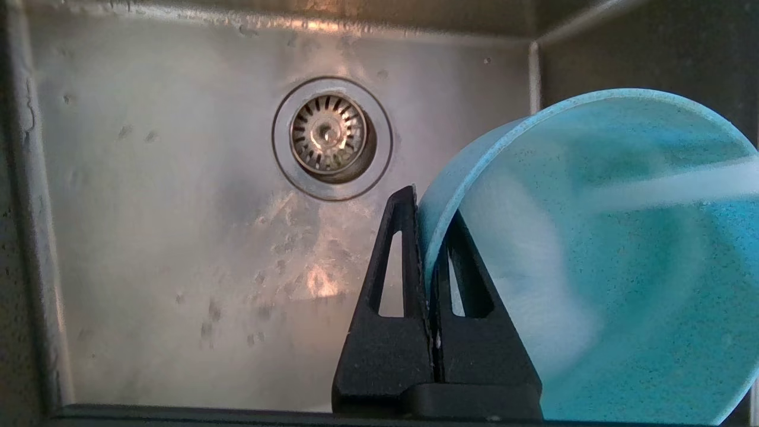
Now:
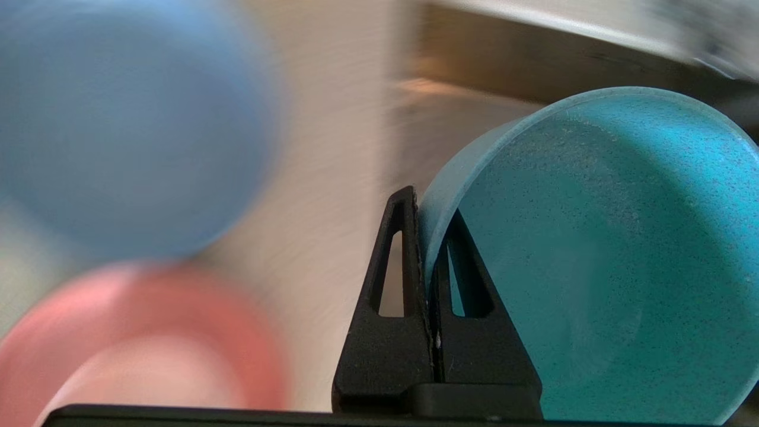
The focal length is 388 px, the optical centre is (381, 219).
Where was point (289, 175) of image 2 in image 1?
out of view
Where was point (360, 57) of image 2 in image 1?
out of view
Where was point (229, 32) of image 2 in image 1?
out of view
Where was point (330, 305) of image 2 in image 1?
out of view
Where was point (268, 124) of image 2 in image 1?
out of view
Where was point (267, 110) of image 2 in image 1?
out of view
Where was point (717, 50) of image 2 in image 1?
out of view
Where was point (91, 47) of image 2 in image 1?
out of view
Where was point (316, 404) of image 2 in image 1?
out of view
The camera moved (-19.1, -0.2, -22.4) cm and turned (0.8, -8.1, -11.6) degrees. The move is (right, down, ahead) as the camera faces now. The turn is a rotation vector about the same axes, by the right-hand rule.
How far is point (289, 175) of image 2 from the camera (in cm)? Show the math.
Same point in image 1: out of view, so can't triangulate
Depth ≈ 30.4 cm
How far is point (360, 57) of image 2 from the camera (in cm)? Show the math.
Same point in image 1: out of view, so can't triangulate
Depth ≈ 30.8 cm
